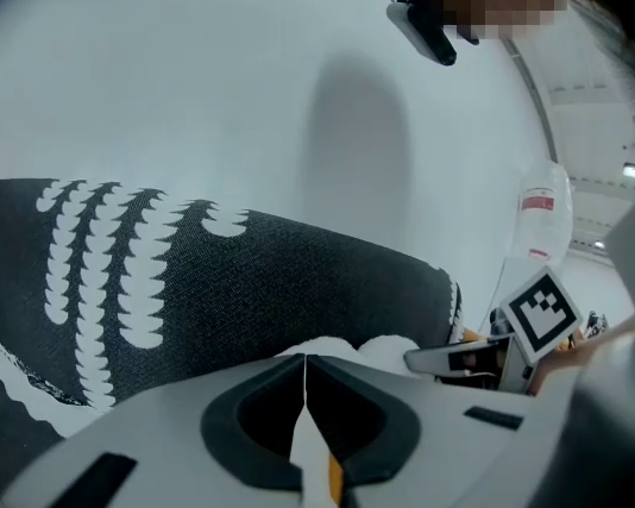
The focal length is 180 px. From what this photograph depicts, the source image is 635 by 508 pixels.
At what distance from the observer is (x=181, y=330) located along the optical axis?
13.4cm

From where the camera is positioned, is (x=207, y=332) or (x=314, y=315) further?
(x=314, y=315)

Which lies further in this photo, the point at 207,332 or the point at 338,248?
the point at 338,248

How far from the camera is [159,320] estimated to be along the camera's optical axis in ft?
0.412

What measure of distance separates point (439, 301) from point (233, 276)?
1.198 feet

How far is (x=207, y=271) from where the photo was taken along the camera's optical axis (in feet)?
0.513

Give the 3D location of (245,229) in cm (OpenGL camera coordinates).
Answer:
(-7.8, 2.8, -18.8)

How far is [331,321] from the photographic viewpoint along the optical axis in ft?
0.698

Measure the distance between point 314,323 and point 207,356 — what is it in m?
0.122

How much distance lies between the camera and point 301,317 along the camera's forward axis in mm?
196

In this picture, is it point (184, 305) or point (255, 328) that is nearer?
point (184, 305)

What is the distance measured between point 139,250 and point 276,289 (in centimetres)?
14.4

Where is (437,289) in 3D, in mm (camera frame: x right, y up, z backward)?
(236, -66, -320)

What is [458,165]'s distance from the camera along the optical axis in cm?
40.5

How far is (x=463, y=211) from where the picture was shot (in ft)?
1.425

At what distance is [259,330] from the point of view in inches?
6.72

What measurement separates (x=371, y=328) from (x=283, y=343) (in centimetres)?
12.9

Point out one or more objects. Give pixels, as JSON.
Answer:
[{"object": "white wall", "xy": [275, 85]}]
